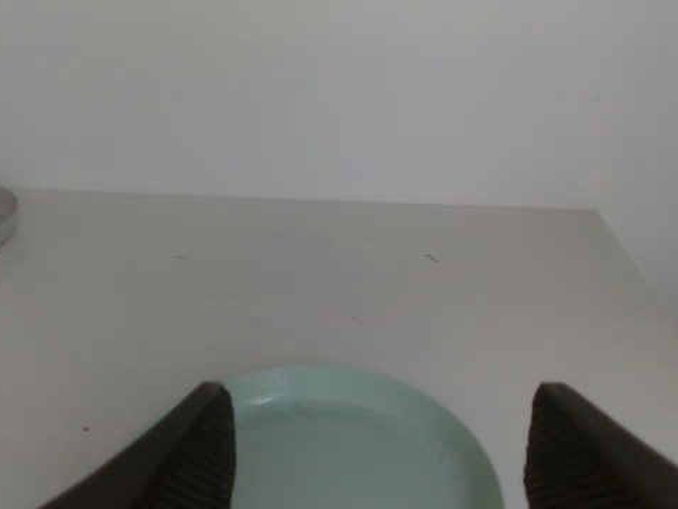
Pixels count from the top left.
<question>Tell me the distance from the camera to the mint bowl @ 339,446. (in cm)</question>
<answer>33.9</answer>
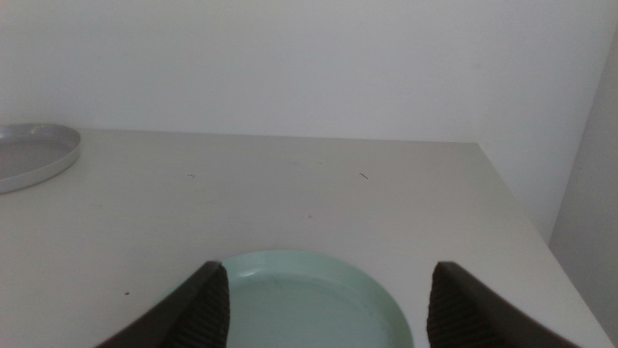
<question>Tell me the distance from the camera to the spot at pixel 185,84. (in cm)</question>
<answer>64.0</answer>
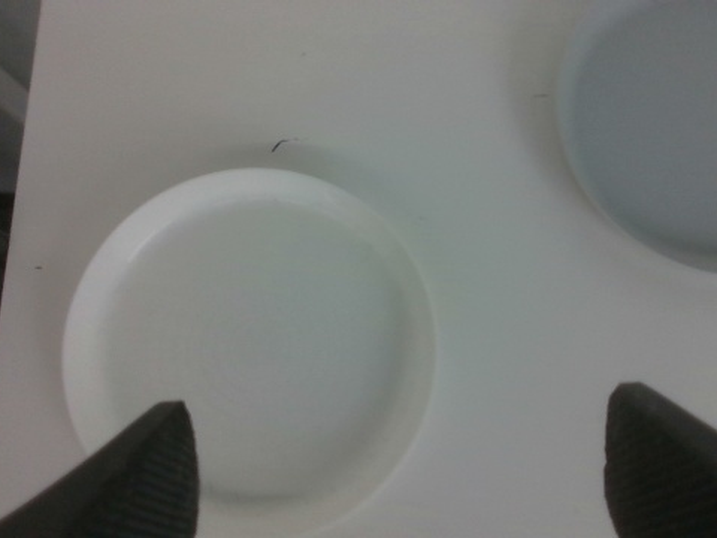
<question>Tell me the distance from the camera to the white bowl @ 253,332. (in cm)</question>
<answer>36.1</answer>
